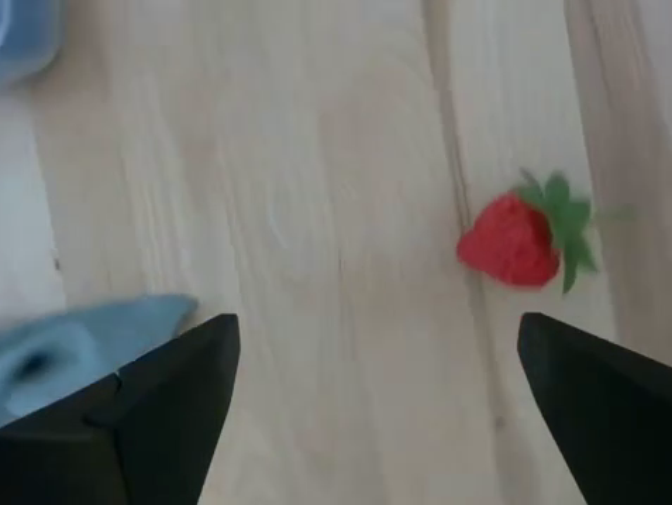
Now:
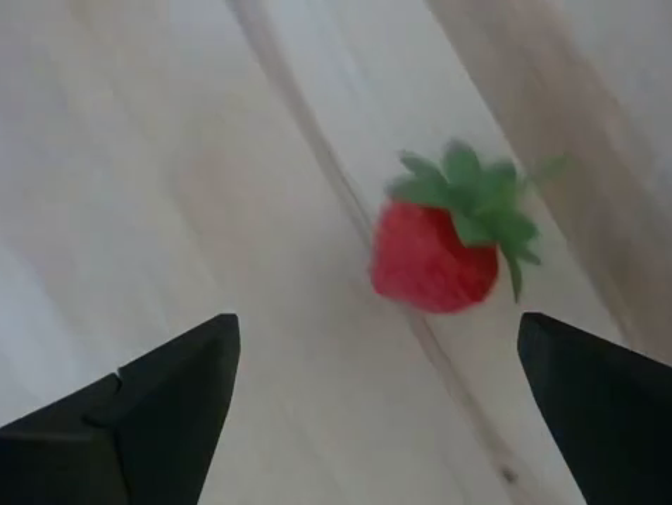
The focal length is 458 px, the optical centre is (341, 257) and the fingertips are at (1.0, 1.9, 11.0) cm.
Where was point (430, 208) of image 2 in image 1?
[534, 213]
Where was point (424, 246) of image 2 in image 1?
[520, 234]
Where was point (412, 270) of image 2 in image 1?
[504, 249]
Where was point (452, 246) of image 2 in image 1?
[540, 240]
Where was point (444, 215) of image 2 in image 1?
[541, 216]
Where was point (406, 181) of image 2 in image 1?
[521, 184]
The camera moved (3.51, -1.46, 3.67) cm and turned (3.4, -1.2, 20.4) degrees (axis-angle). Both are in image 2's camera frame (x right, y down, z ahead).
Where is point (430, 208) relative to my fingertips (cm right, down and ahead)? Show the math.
Same point in image 1: (534, 213)
Lens distortion: small
Without the rotation = (534, 213) rotated by (-3.4, 1.2, -20.4) degrees = (521, 173)
Disparity in x = 521 - 430 = 91 px
Pixels from centre = 521 - 341 = 180 px
Depth = (focal length · move right - pixels from centre · move ahead) / disparity = (458 · 3.51 - 180 · 3.67) / 91 = (1607.58 - 660.6) / 91 = 946.98 / 91 = 10.4 cm
Right of the camera = (x - centre x) · depth / focal length = (430 - 341) · 10.4 / 458 = 2.0 cm
Down from the camera = (y - centre y) · depth / focal length = (208 - 257) · 10.4 / 458 = -1.1 cm
Offset = (right, down, depth) - fingertips = (2.0, -1.1, 10.4) - (1.0, 1.9, 11.0) = (1.0, -3.0, -0.6) cm
Between the fingers? no
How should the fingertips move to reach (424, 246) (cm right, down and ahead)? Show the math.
Same point in image 1: (520, 234)
Lens distortion: small
Without the rotation = (520, 234) rotated by (-3.4, 1.2, -20.4) degrees = (515, 198)
Disparity in x = 515 - 424 = 91 px
Pixels from centre = 515 - 341 = 174 px
Depth = (focal length · move right - pixels from centre · move ahead) / disparity = (458 · 3.51 - 174 · 3.67) / 91 = (1607.58 - 638.58) / 91 = 969 / 91 = 10.6 cm
Right of the camera = (x - centre x) · depth / focal length = (424 - 341) · 10.6 / 458 = 1.9 cm
Down from the camera = (y - centre y) · depth / focal length = (246 - 257) · 10.6 / 458 = -0.3 cm
Offset = (right, down, depth) - fingertips = (1.9, -0.3, 10.6) - (1.0, 1.9, 11.0) = (0.9, -2.2, -0.4) cm
Between the fingers? no
